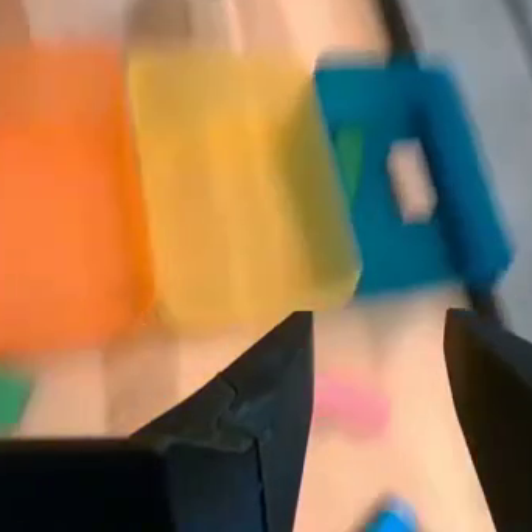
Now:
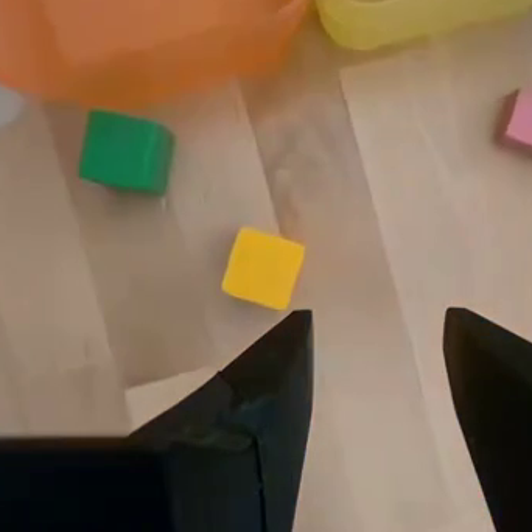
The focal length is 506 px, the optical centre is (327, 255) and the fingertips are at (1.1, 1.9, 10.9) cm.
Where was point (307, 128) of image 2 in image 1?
[146, 373]
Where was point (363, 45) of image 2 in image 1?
[195, 319]
